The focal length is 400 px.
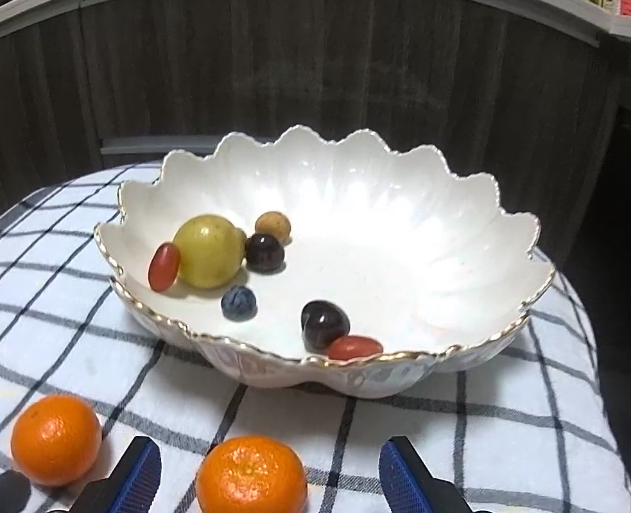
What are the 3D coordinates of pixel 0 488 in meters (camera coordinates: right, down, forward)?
(-0.102, 0.071, 0.081)

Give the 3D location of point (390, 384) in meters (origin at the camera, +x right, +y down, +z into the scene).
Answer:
(0.032, 0.052, 0.155)

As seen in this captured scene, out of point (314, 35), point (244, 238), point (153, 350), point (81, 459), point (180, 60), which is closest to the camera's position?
point (81, 459)

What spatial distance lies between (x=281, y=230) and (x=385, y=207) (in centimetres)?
10.2

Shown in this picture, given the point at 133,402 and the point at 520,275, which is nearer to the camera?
the point at 133,402

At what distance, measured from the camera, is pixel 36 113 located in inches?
27.93

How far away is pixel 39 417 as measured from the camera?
132mm

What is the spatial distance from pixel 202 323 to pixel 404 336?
121mm

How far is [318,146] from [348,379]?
26.1 cm

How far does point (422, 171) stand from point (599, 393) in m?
0.228

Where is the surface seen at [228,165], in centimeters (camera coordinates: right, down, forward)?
(-7.4, -8.2, 33.9)

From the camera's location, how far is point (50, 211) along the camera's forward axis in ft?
1.175

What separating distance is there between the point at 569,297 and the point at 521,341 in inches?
4.11

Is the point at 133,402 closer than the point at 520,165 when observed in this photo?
Yes

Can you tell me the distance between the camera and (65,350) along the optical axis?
20.8cm

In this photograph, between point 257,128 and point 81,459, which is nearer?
point 81,459

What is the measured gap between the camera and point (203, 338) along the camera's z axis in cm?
14.0

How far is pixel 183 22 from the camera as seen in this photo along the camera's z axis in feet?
1.958

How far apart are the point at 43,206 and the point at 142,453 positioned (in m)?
0.396

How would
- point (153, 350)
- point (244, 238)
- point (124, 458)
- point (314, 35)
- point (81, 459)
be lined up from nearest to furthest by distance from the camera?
point (124, 458)
point (81, 459)
point (153, 350)
point (244, 238)
point (314, 35)

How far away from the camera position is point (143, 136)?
734mm

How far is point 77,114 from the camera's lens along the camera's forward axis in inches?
28.01

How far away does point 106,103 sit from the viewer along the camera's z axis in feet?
2.279
